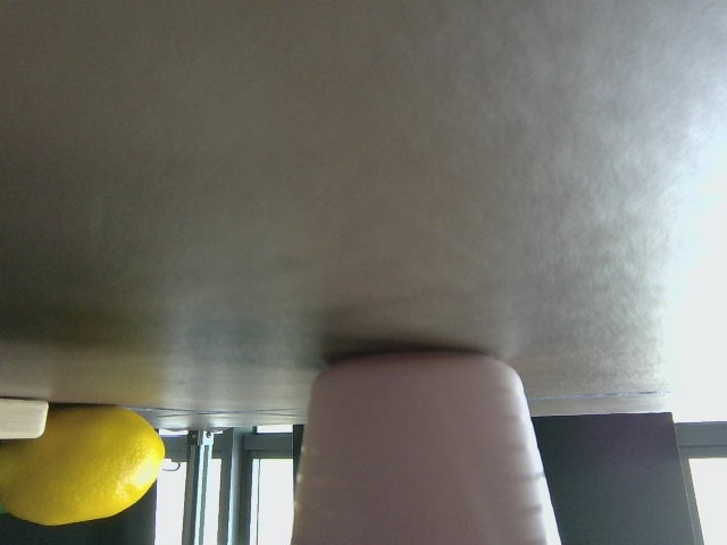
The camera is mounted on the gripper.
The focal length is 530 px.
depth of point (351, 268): 6.6 centimeters.
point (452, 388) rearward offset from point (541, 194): 7.1 centimeters.
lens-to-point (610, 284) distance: 7.5 centimeters.
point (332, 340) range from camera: 11.4 centimeters.
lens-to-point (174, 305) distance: 8.1 centimeters.
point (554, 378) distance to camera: 20.6 centimeters.
